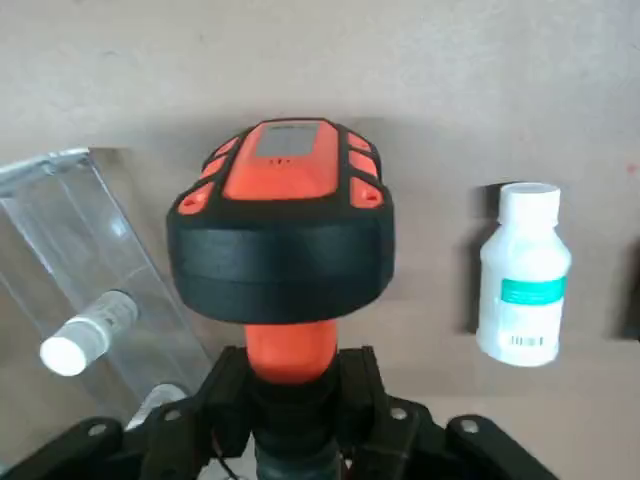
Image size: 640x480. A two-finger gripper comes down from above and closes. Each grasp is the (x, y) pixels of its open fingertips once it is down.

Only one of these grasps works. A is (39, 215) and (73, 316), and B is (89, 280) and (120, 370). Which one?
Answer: B

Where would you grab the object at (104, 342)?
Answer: [[64, 303], [124, 356]]

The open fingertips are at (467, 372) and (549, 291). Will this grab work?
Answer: No

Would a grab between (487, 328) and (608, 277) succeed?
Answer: No

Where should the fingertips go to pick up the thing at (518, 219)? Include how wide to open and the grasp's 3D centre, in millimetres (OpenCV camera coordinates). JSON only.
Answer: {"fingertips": [[452, 261], [574, 260]], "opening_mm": 70, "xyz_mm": [112, 10, 228]}

